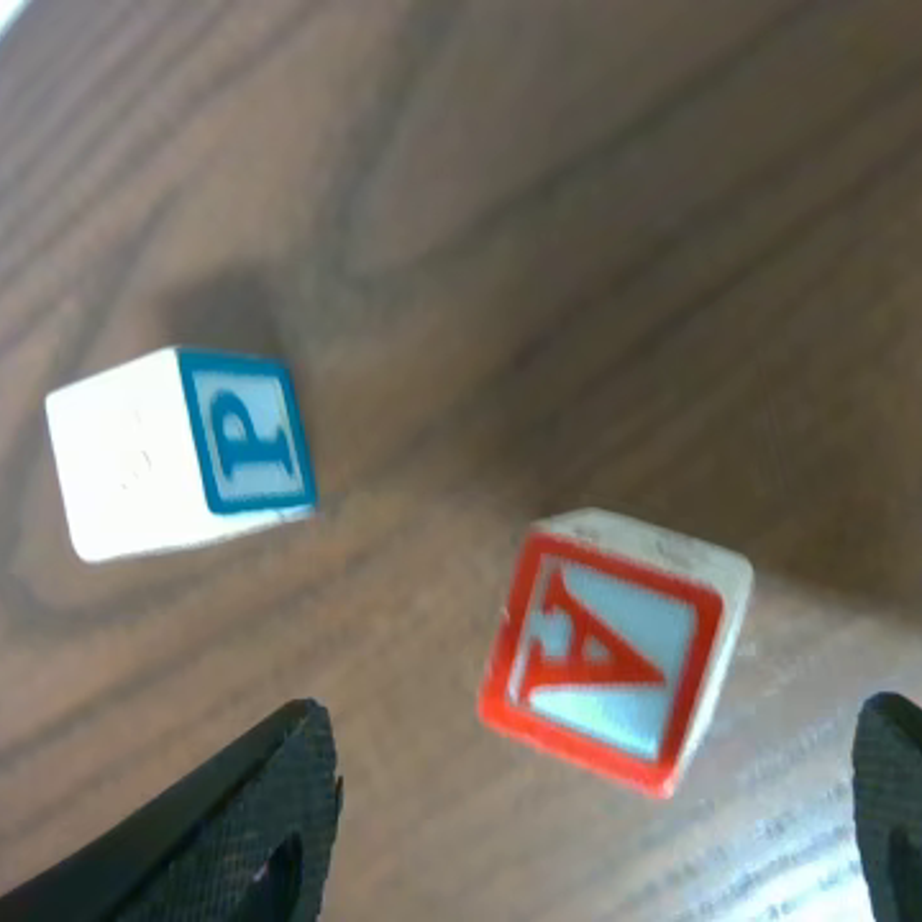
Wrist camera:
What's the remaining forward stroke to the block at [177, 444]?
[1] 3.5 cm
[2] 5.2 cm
2
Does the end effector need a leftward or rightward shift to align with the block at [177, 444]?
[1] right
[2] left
2
